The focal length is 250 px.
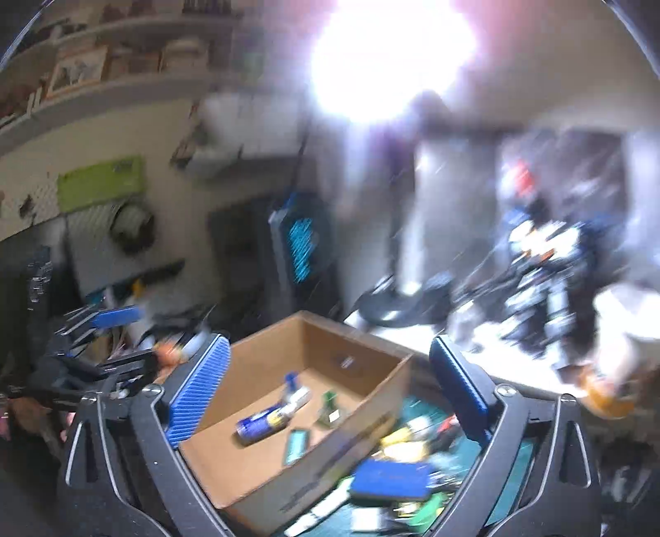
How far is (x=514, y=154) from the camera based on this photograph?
338 mm

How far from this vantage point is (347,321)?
1.736 feet

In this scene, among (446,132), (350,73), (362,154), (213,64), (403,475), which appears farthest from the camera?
(213,64)

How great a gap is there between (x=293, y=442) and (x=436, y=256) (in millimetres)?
400

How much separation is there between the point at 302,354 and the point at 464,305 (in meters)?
0.37

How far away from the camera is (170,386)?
7.2cm

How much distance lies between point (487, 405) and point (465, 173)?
434 millimetres

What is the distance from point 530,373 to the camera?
0.28 metres

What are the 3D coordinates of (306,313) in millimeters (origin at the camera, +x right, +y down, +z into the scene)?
(-51, 111, 591)

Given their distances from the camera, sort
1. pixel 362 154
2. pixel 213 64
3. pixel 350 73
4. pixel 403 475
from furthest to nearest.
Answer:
1. pixel 213 64
2. pixel 362 154
3. pixel 350 73
4. pixel 403 475

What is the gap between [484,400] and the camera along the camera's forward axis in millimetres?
64

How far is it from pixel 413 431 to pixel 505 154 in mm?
512

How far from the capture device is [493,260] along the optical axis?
0.41m

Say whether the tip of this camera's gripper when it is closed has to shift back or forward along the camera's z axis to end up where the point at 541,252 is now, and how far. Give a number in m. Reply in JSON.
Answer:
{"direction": "forward", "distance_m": 0.130}

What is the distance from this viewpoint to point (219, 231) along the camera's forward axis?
0.78 meters

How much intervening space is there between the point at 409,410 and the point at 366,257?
0.40 meters

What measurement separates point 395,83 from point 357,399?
0.65 meters

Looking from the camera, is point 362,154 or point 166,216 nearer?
point 362,154

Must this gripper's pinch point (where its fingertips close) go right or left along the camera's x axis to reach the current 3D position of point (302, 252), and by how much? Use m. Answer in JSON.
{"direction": "left", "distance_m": 0.059}

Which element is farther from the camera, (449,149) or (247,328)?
(247,328)

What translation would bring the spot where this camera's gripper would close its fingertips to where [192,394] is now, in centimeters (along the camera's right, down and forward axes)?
(-5.2, 1.1, -5.3)

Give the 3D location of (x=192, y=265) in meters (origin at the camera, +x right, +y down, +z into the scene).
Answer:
(-0.553, -0.004, 0.936)

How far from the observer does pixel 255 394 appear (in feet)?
1.56

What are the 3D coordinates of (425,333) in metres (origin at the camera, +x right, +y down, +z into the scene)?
(0.181, 0.126, 0.441)

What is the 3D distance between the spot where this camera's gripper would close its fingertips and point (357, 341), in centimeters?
32.7

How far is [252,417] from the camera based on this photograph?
385 millimetres

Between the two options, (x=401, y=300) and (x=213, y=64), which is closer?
(x=401, y=300)
